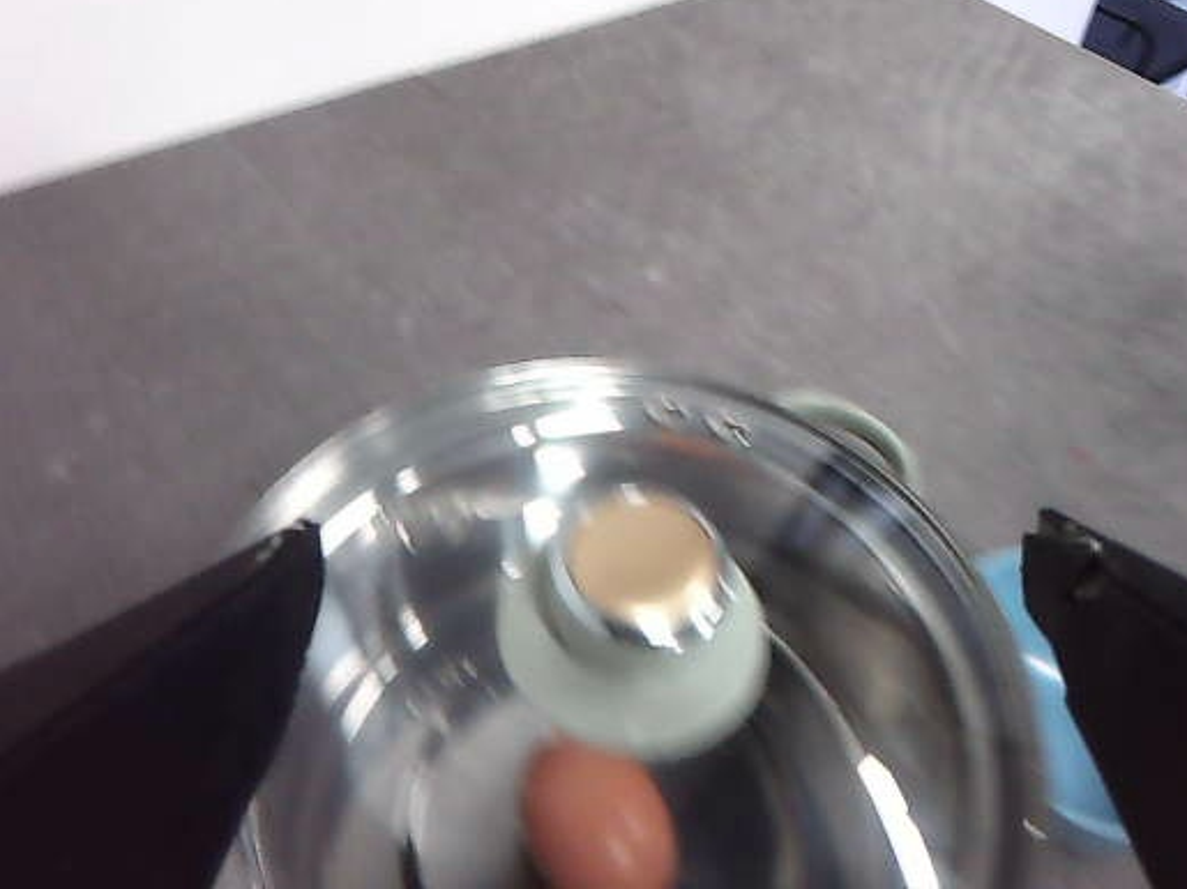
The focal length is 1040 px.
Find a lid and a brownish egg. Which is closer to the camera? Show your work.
Lid: at (847, 703), depth ≈ 37.8 cm
Brownish egg: at (600, 823), depth ≈ 32.0 cm
Compare the depths: 32.0 < 37.8
Answer: brownish egg
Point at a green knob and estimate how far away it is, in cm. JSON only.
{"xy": [630, 611], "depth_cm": 25.2}
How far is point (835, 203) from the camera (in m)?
0.731
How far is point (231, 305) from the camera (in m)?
0.584
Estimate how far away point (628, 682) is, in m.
0.258
